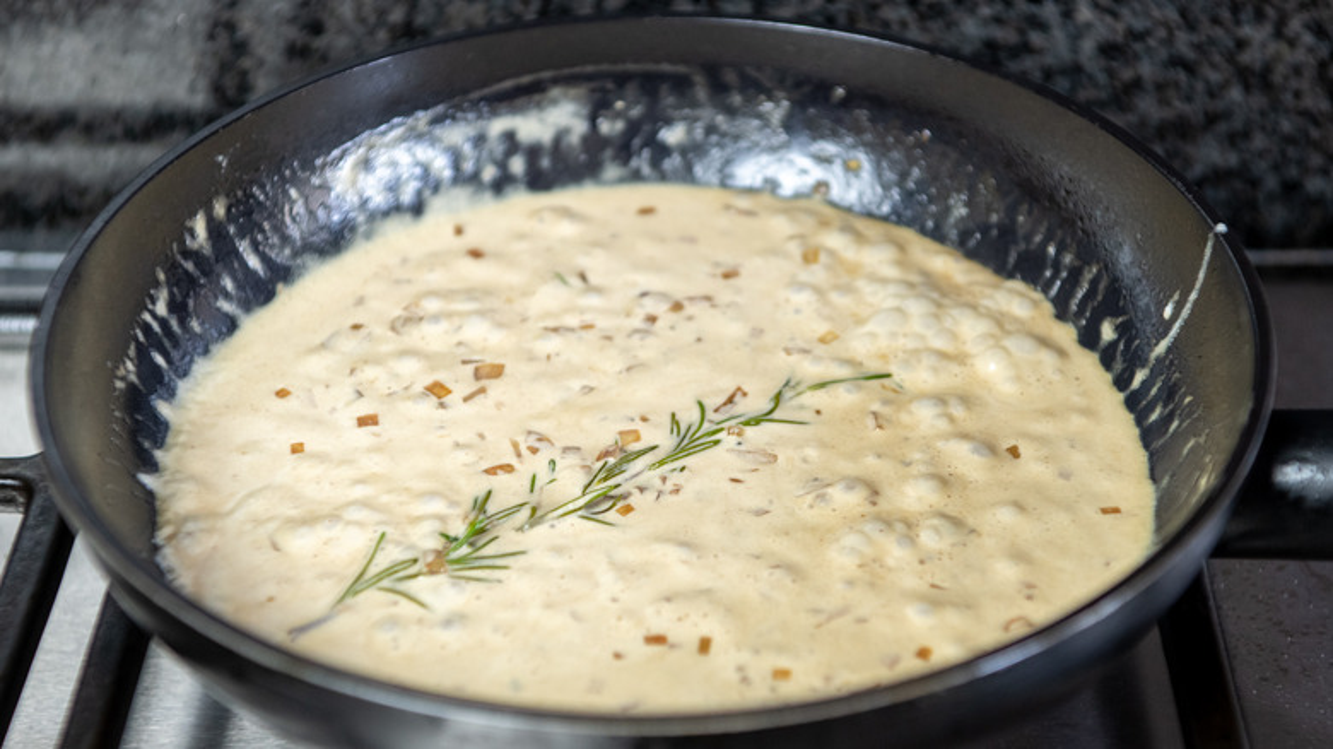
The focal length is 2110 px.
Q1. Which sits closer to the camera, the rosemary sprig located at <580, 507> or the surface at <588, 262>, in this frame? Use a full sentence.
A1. In this photo, of the rosemary sprig located at <580, 507> and the surface at <588, 262>, the one closer to the camera is the rosemary sprig located at <580, 507>.

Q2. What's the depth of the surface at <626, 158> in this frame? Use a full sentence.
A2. Measured from the camera, the surface at <626, 158> is 59.5 cm away.

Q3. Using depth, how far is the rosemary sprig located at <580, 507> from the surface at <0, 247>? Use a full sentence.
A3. The real-world distance between the rosemary sprig located at <580, 507> and the surface at <0, 247> is approximately 26.2 cm.

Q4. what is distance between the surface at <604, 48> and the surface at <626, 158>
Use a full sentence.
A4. The actual distance between the surface at <604, 48> and the surface at <626, 158> is close to 3.3 cm.

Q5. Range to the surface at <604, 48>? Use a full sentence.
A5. From the lens, the surface at <604, 48> is about 57.9 cm away.

